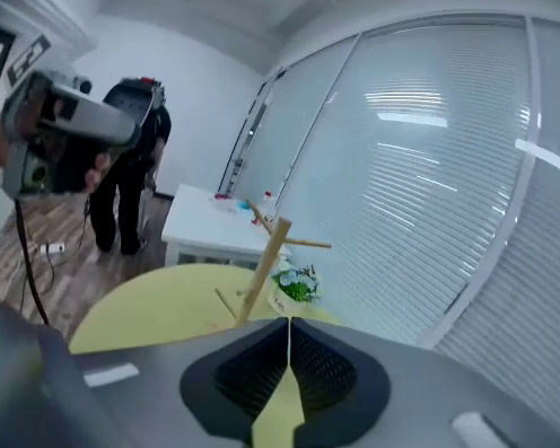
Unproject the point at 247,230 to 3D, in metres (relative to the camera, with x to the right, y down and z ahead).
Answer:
(-0.176, 0.036, 0.923)

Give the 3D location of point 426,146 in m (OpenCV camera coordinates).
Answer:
(0.524, -0.295, 0.467)

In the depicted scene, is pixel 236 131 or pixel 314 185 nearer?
pixel 314 185

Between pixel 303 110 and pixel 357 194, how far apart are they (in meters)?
0.920

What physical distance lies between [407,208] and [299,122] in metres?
1.027

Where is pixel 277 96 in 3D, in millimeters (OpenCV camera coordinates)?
(-55, -1463, 1719)

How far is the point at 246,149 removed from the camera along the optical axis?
2.012m

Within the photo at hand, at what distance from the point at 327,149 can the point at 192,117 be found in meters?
2.558

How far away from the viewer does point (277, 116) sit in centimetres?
155.5

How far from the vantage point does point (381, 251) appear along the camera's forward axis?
55.5cm

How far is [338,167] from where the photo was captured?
2.651ft

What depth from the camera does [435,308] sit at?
1.169 feet

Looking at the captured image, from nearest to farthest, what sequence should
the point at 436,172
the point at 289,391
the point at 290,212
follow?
the point at 289,391, the point at 436,172, the point at 290,212

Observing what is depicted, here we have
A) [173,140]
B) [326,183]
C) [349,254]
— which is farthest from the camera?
[173,140]

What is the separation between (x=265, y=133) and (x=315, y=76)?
72.7cm

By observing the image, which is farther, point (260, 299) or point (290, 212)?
point (290, 212)

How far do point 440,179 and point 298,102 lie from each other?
1.289 metres

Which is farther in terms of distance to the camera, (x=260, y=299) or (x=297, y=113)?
(x=297, y=113)

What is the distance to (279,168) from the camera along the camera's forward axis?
1.256 m

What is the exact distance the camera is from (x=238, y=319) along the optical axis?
294 millimetres

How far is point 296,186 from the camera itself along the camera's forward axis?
105.9cm

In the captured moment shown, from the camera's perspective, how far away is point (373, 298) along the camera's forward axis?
0.534 metres

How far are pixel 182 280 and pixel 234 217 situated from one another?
0.592 meters
